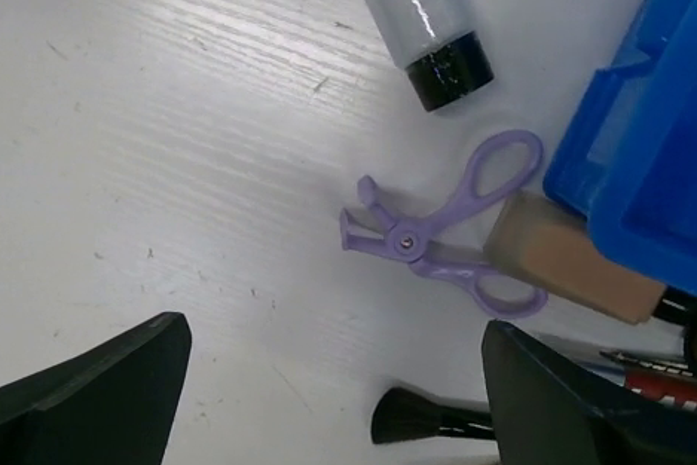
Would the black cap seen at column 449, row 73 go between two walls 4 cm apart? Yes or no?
yes
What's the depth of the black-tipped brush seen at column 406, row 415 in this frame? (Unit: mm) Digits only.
278
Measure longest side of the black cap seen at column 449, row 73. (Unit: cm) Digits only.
2.7
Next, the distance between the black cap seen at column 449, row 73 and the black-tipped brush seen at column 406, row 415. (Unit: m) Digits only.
0.156
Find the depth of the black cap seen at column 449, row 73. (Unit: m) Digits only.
0.213
